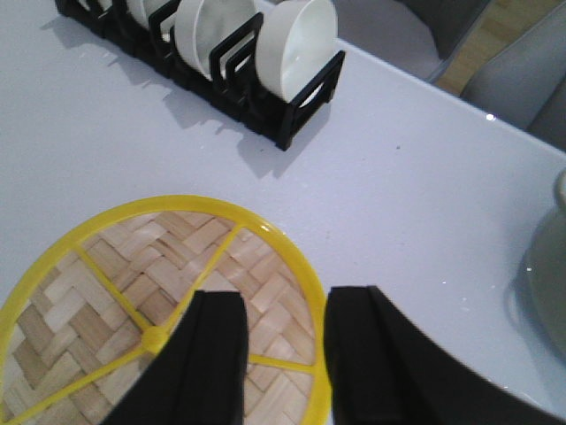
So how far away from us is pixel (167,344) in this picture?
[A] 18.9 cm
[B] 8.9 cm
[B]
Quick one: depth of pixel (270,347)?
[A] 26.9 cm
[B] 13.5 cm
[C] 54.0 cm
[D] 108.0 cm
[A]
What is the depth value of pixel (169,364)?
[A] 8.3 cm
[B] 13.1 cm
[A]
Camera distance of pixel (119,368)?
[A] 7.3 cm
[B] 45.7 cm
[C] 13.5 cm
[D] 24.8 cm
[D]
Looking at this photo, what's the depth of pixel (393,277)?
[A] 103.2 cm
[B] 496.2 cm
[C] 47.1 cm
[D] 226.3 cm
[C]
